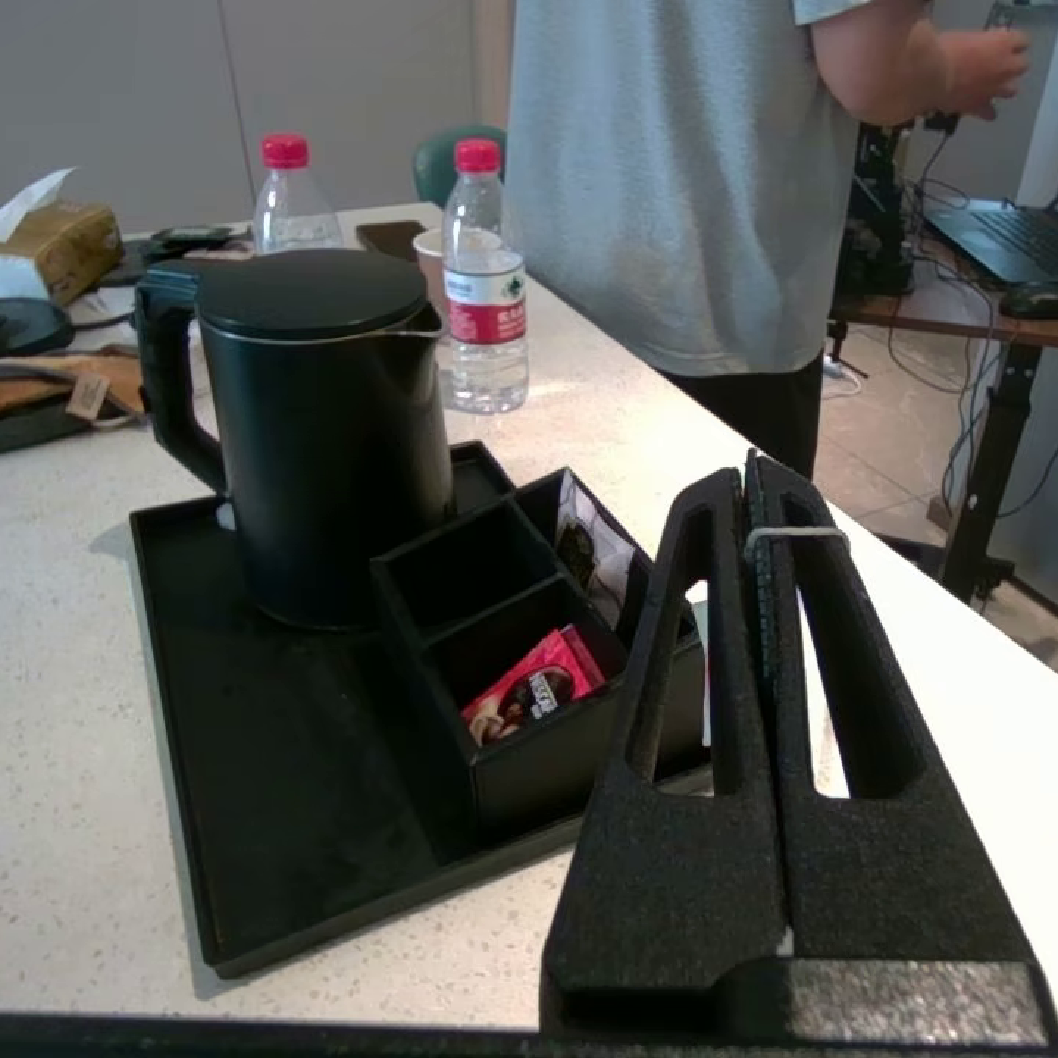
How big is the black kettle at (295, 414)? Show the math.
True size ≈ 21.4 cm
Endpoints: (283, 253), (313, 627)
Size in pixels = √((313 - 283)² + (627 - 253)²) = 375 px
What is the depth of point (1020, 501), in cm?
191.1
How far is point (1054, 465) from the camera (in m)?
1.818
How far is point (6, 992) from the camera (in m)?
0.380
